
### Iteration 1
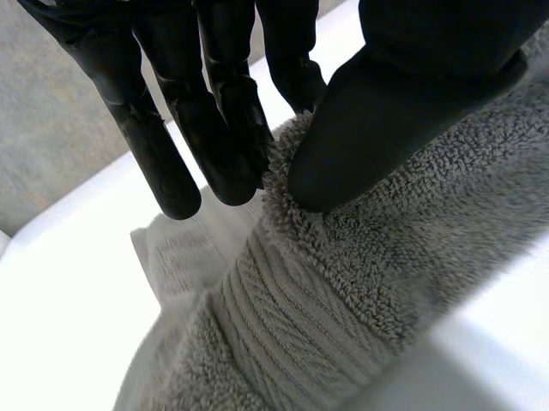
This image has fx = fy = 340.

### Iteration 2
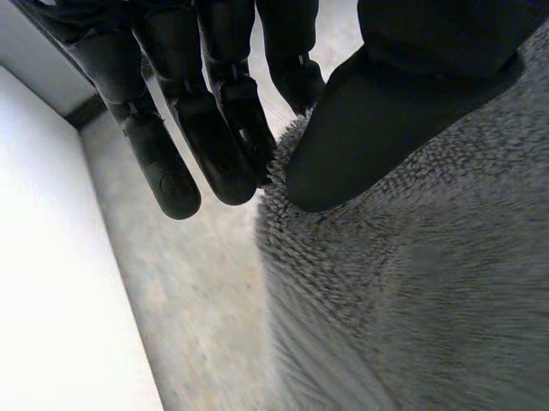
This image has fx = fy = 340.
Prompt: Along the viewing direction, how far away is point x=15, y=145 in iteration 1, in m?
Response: roughly 0.603 m

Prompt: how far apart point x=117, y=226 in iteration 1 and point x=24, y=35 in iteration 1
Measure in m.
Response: roughly 0.392 m

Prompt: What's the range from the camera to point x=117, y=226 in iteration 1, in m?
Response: roughly 0.436 m

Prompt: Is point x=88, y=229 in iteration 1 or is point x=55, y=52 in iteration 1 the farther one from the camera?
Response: point x=55, y=52 in iteration 1

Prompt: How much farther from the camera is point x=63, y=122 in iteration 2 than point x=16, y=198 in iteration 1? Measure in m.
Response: 0.381 m

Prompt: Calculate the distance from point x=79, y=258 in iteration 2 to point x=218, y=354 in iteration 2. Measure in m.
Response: roughly 0.348 m

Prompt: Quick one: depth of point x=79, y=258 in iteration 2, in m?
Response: roughly 0.693 m

